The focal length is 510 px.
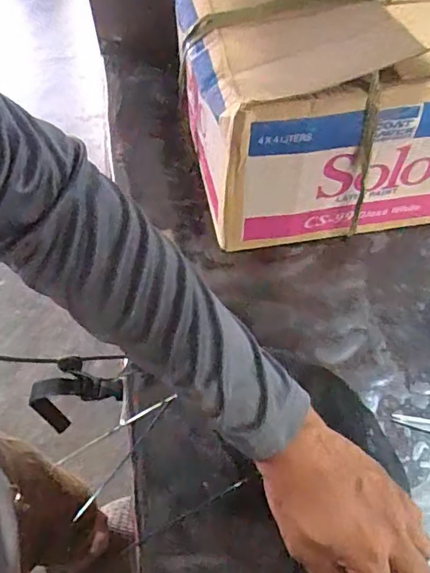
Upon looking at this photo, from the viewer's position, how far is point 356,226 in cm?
66.0

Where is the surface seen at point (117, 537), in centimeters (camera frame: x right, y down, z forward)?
(-23.1, 59.9, 122.0)

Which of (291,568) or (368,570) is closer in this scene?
(368,570)

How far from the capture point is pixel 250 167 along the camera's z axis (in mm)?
557

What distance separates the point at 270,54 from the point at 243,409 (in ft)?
1.311

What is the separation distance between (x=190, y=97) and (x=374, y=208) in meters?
0.285

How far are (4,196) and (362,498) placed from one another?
29.8cm

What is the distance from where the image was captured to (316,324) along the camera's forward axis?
60.8 centimetres

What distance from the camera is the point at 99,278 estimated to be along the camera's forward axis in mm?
317

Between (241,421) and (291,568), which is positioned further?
(291,568)

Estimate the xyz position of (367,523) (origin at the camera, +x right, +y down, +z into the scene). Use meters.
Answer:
(0.100, 0.157, 0.336)

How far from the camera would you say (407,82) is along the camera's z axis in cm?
50.5

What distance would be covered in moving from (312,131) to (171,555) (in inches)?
16.76

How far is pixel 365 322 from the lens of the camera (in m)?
0.607

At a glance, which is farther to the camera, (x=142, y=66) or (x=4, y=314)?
(x=4, y=314)

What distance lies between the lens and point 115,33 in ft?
2.968

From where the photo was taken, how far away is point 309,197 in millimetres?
599

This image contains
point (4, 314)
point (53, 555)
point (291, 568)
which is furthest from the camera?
point (4, 314)

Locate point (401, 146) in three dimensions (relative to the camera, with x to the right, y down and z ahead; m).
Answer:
(0.203, -0.151, 0.559)

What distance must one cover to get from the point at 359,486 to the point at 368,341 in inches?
10.29

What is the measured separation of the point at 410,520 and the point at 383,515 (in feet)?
0.098

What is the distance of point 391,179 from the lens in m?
0.601

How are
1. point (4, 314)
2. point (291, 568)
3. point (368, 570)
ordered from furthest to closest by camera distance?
1. point (4, 314)
2. point (291, 568)
3. point (368, 570)
